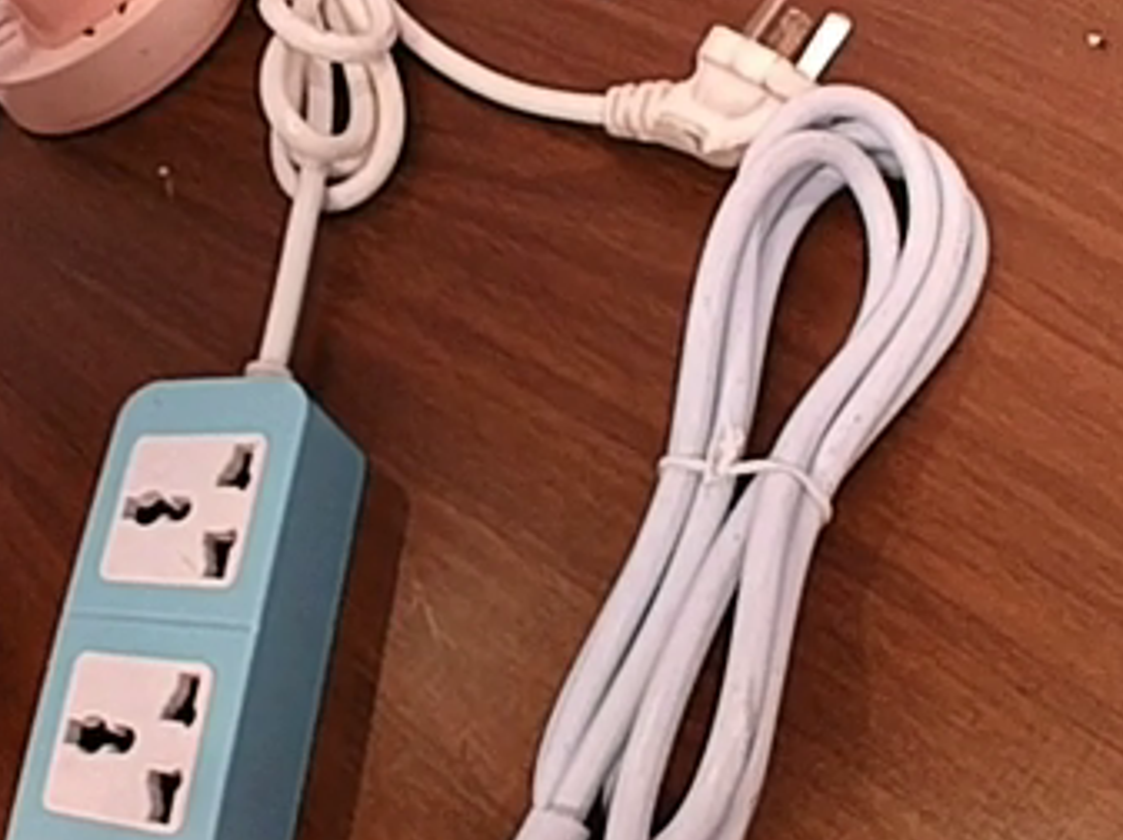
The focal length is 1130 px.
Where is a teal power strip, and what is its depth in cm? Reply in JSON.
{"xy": [154, 815], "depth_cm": 20.5}
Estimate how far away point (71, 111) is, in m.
0.343
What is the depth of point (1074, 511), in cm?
19.6
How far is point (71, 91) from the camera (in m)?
0.335
